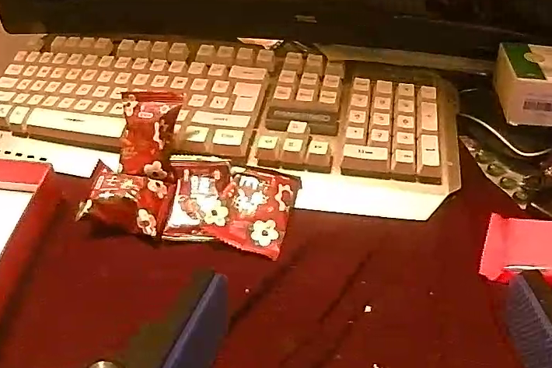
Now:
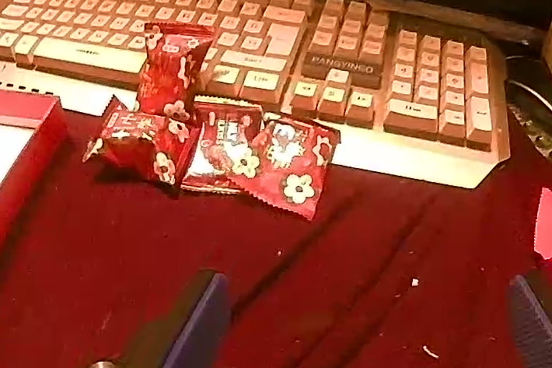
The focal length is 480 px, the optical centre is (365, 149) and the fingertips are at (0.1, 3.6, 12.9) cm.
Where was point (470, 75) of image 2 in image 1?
[420, 114]
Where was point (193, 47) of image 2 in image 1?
[165, 112]
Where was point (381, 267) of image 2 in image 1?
[339, 297]
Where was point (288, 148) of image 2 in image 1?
[253, 197]
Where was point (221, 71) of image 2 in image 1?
[192, 131]
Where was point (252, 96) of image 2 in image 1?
[221, 151]
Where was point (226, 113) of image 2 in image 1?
[199, 169]
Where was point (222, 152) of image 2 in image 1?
[196, 205]
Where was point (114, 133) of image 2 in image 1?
[101, 194]
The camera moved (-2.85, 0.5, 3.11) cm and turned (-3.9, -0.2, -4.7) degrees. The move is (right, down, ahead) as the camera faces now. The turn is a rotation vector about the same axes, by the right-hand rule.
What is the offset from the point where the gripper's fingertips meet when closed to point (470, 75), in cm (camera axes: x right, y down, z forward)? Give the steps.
In image 1: (420, 114)
Lens distortion: small
With the camera's turn undone = (420, 114) rotated by (3.9, 0.2, 4.7) degrees = (426, 86)
Shift in x = 426 − 470 = -44 px
Pixels from centre = 426 − 365 = 61 px
Depth = (focal length × move right − pixels from centre × move ahead) / shift = (480 × (-2.85) − 61 × 3.11) / (-44) = (-1368 − 189.71) / (-44) = -1557.71 / (-44) = 35.4 cm
Right of the camera ≈ 8.0 cm
Down from the camera ≈ -5.6 cm
From the fingertips = (right, down, depth) − fingertips = (8.0, -5.6, 35.4) − (0.1, 3.6, 12.9) = (7.9, -9.2, 22.5) cm
Between the fingers? no
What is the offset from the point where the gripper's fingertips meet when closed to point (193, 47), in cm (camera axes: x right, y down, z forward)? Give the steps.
In image 1: (165, 112)
Lens distortion: too large to triangulate
Estimated depth ≈ 28.6 cm
Right of the camera ≈ -10.9 cm
Down from the camera ≈ -6.4 cm
From the fingertips = (right, down, depth) − fingertips = (-10.9, -6.4, 28.6) − (0.1, 3.6, 12.9) = (-11.0, -10.0, 15.7) cm
Between the fingers? no
